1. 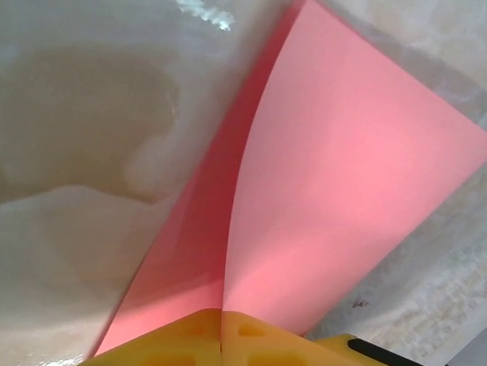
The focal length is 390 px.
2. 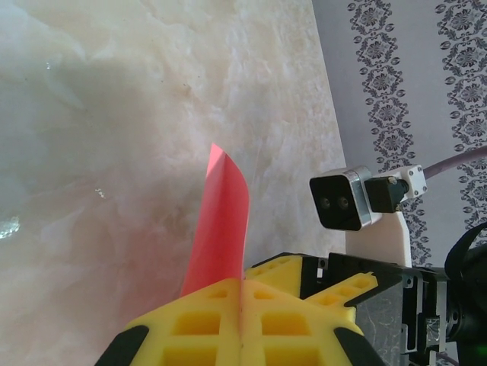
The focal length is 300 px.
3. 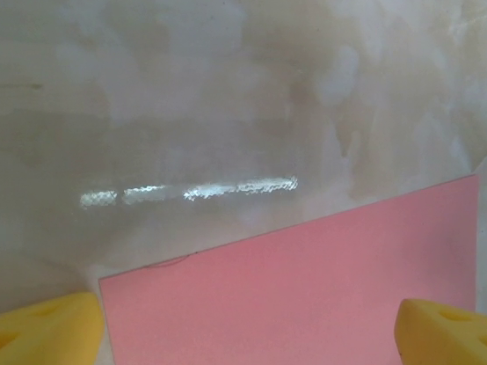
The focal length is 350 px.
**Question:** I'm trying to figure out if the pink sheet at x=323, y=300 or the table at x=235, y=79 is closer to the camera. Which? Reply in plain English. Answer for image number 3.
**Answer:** Looks like the table.

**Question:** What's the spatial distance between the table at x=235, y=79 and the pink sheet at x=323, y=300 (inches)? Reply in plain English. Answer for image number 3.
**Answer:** About 3.5 inches, straight-line.

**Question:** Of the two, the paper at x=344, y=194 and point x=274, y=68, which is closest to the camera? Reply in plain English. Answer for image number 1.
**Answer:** It's point x=274, y=68.

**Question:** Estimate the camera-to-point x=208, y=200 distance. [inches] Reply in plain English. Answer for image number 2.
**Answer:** Close to 4.8 inches.

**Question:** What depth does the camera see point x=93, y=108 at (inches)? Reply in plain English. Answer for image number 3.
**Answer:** Approximately 3.5 inches.

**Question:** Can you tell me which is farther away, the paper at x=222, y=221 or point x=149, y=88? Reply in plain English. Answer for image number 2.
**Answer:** The more distant is point x=149, y=88.

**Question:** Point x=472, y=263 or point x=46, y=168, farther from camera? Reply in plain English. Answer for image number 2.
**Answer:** That's point x=472, y=263.

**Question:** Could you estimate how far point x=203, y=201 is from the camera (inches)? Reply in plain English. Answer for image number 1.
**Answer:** Its depth is about 3.2 inches.

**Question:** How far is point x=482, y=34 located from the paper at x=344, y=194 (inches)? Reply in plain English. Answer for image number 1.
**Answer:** It comes to 2.0 inches.

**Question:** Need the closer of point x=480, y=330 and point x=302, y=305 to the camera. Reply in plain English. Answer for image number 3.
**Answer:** Point x=480, y=330.

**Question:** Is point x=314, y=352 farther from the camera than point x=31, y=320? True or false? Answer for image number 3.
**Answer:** True.

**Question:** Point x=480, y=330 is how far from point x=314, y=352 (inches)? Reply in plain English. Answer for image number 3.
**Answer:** About 3.0 inches.

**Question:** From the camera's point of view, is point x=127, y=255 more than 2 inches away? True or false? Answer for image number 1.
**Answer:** True.

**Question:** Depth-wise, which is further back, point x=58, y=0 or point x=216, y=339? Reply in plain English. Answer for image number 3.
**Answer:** Point x=216, y=339 is the more distant one.

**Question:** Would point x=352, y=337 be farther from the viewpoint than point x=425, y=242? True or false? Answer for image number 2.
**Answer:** False.

